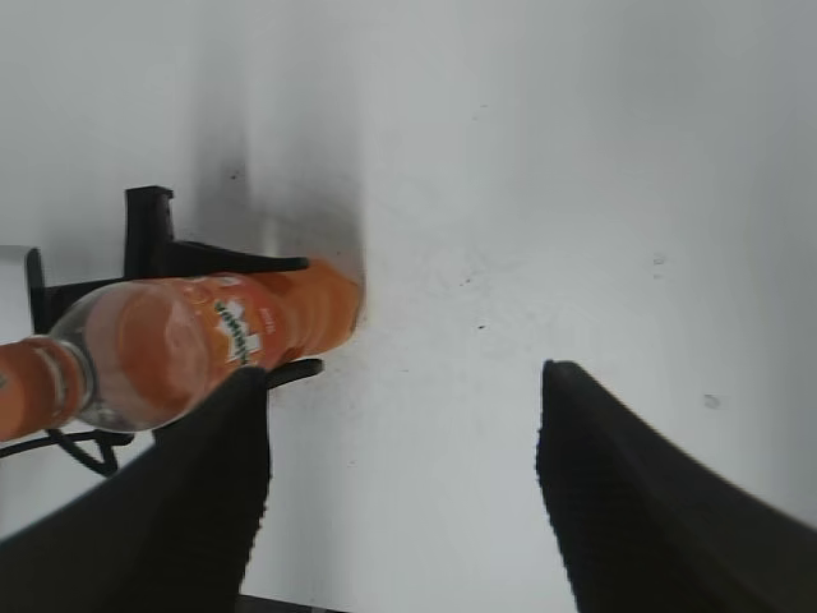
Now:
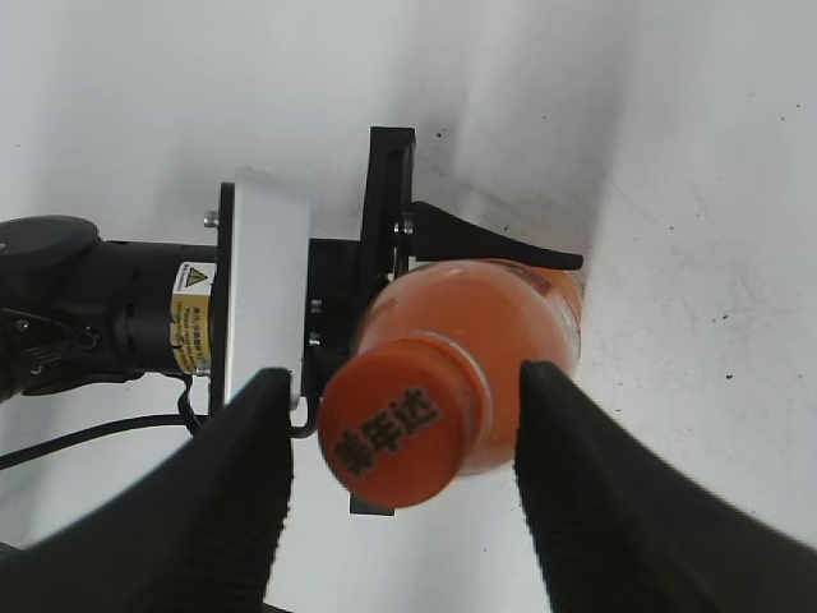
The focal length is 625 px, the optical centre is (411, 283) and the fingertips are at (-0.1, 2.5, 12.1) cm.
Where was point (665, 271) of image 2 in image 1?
[419, 253]
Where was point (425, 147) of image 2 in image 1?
[224, 188]
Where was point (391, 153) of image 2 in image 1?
[145, 208]
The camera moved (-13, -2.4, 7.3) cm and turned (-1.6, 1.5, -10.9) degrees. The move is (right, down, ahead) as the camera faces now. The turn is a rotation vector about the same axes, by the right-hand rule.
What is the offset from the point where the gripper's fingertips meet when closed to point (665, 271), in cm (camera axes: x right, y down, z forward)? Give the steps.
In image 1: (419, 253)
Lens distortion: small
Without the rotation = (419, 253) rotated by (1.6, -1.5, 10.9) degrees = (410, 236)
Disparity in x = 410 - 665 = -255 px
Pixels from centre = 410 - 411 = -1 px
Depth = (focal length * move right - pixels from centre * move ahead) / disparity = (625 * (-13) - (-1) * 7.3) / (-255) = (-8125 - (-7.3)) / (-255) = -8117.7 / (-255) = 31.8 cm
Right of the camera = (x - centre x) * depth / focal length = (665 - 411) * 31.8 / 625 = 12.9 cm
Down from the camera = (y - centre y) * depth / focal length = (271 - 283) * 31.8 / 625 = -0.6 cm
Offset = (right, down, depth) - fingertips = (12.9, -0.6, 31.8) - (-0.1, 2.5, 12.1) = (13.0, -3.1, 19.7) cm
Would closing now pinch that exact spot? no
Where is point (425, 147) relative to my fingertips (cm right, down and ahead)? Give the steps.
In image 1: (224, 188)
Lens distortion: small
Without the rotation = (224, 188) rotated by (1.6, -1.5, 10.9) degrees = (228, 134)
Disparity in x = 228 - 425 = -197 px
Pixels from centre = 228 - 411 = -183 px
Depth = (focal length * move right - pixels from centre * move ahead) / disparity = (625 * (-13) - (-183) * 7.3) / (-197) = (-8125 - (-1335.9)) / (-197) = -6789.1 / (-197) = 34.5 cm
Right of the camera = (x - centre x) * depth / focal length = (425 - 411) * 34.5 / 625 = 0.8 cm
Down from the camera = (y - centre y) * depth / focal length = (147 - 283) * 34.5 / 625 = -7.5 cm
Offset = (right, down, depth) - fingertips = (0.8, -7.5, 34.5) - (-0.1, 2.5, 12.1) = (0.9, -10.0, 22.4) cm
Would closing now pinch that exact spot? no
